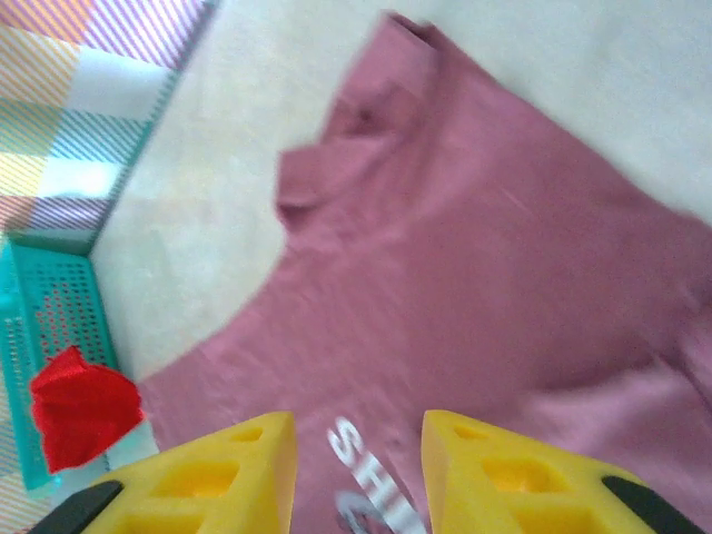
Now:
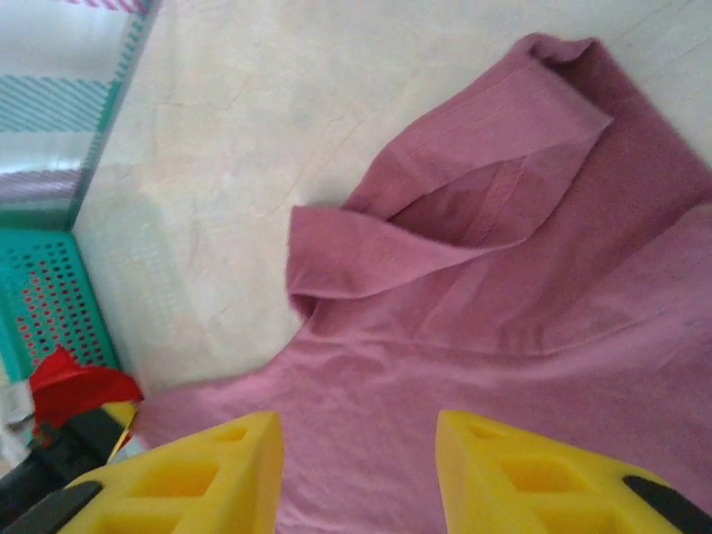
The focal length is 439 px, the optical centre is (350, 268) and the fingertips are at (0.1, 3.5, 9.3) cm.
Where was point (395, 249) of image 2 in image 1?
[341, 151]
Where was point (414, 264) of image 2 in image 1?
[354, 159]
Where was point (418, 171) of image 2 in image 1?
[351, 101]
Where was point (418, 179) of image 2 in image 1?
[352, 106]
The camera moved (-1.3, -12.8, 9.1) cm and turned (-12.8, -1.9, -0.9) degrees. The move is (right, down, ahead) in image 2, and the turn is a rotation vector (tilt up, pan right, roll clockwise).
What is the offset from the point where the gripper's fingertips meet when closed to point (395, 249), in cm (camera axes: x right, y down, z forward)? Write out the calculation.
Match in image 1: (341, 151)
Lens distortion: small
Corrected for the turn = (341, 151) rotated by (12.8, 1.9, 0.9) degrees = (358, 37)
Disparity in y = 37 - 249 = -212 px
Pixels from centre = 37 - 268 = -231 px
Depth = (focal length · move down - pixels from centre · move ahead) / disparity = (439 · (-12.8) - (-231) · 9.1) / (-212) = (-5619.2 - (-2102.1)) / (-212) = -3517.1 / (-212) = 16.6 cm
Right of the camera = (x - centre x) · depth / focal length = (395 - 350) · 16.6 / 439 = 1.7 cm
Down from the camera = (y - centre y) · depth / focal length = (249 - 268) · 16.6 / 439 = -0.7 cm
From the fingertips = (right, down, depth) - fingertips = (1.7, -0.7, 16.6) - (0.1, 3.5, 9.3) = (1.6, -4.2, 7.3) cm
Between the fingers? no
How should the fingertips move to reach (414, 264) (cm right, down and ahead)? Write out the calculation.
Match in image 1: (354, 159)
Lens distortion: small
Corrected for the turn = (354, 159) rotated by (12.8, 1.9, 0.9) degrees = (372, 47)
Disparity in y = 47 - 264 = -217 px
Pixels from centre = 47 - 268 = -221 px
Depth = (focal length · move down - pixels from centre · move ahead) / disparity = (439 · (-12.8) - (-221) · 9.1) / (-217) = (-5619.2 - (-2011.1)) / (-217) = -3608.1 / (-217) = 16.6 cm
Right of the camera = (x - centre x) · depth / focal length = (414 - 350) · 16.6 / 439 = 2.4 cm
Down from the camera = (y - centre y) · depth / focal length = (264 - 268) · 16.6 / 439 = -0.2 cm
From the fingertips = (right, down, depth) - fingertips = (2.4, -0.2, 16.6) - (0.1, 3.5, 9.3) = (2.3, -3.7, 7.3) cm
Between the fingers? no
